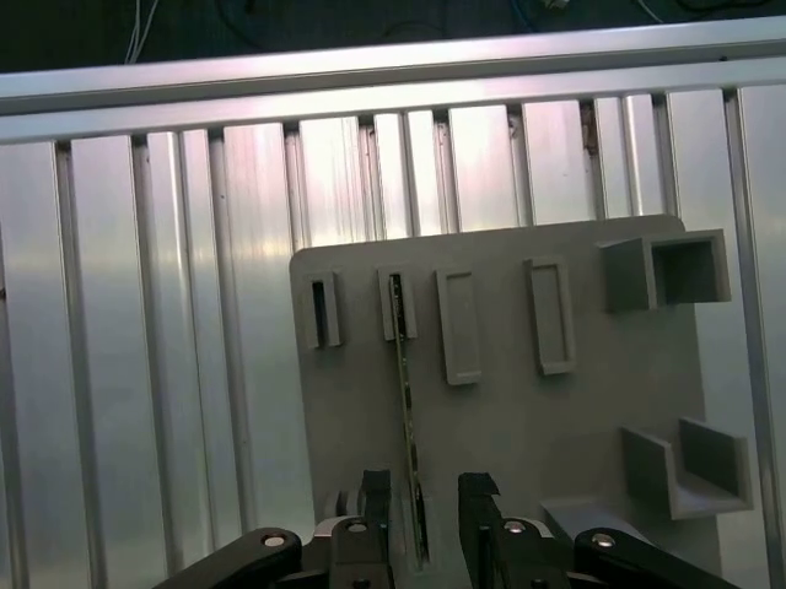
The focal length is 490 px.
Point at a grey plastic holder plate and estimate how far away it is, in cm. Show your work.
Location: (525, 404)
Edges: (307, 429), (701, 390)
Apparent span = √((701 - 307)² + (429 - 390)²) = 396 px
True span ≈ 20.5 cm
Distance from the camera = focal length · true span / apparent span = 490 · 20.5 / 396 = 25.4 cm
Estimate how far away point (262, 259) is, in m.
0.254
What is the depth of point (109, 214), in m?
0.253
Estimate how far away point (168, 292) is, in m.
0.253
